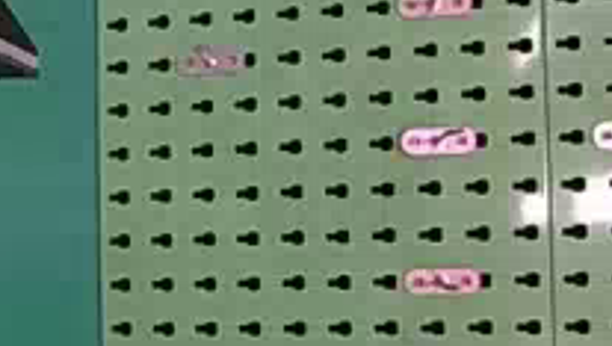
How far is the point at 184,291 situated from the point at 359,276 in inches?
7.67

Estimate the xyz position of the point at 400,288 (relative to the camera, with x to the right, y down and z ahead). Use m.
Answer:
(0.101, 0.124, 0.676)

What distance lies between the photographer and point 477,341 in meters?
0.66

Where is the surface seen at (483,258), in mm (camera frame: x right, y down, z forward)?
(187, 91, 668)

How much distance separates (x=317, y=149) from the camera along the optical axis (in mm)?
702

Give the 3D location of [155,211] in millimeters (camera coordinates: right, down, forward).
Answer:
(-170, 44, 718)

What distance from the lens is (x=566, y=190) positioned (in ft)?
2.17

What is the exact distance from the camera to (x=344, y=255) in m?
0.69

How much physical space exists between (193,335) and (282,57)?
0.33 metres

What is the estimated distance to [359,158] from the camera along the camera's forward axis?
69.6 cm

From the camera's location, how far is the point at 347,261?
68.6cm

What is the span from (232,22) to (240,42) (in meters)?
0.03

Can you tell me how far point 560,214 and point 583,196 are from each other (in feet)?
0.10

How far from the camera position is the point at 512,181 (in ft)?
2.20

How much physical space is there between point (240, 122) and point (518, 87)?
30.6 centimetres

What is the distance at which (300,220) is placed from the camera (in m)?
0.70

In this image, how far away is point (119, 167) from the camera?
0.73 m

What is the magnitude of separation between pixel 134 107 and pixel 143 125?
0.02 metres
